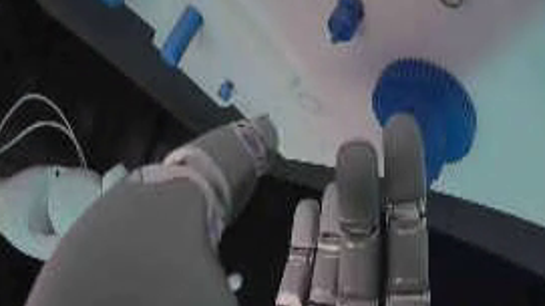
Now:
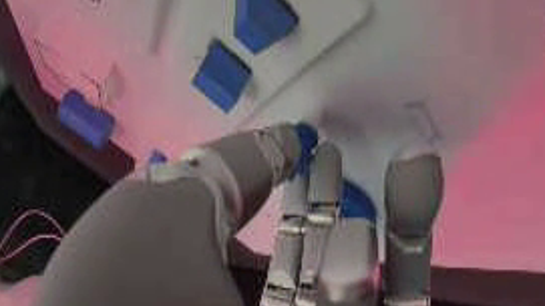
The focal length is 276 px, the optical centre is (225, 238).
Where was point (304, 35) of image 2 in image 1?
out of view
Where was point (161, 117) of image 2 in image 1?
out of view
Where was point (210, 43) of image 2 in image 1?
out of view
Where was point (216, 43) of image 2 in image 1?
out of view
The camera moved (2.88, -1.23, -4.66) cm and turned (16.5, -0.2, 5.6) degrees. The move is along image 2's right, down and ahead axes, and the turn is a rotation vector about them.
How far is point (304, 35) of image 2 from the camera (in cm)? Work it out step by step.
Same point in image 1: out of view, so can't triangulate
Estimated depth: about 8.6 cm
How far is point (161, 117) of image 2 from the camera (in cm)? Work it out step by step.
Same point in image 1: out of view, so can't triangulate
Estimated depth: about 21.5 cm
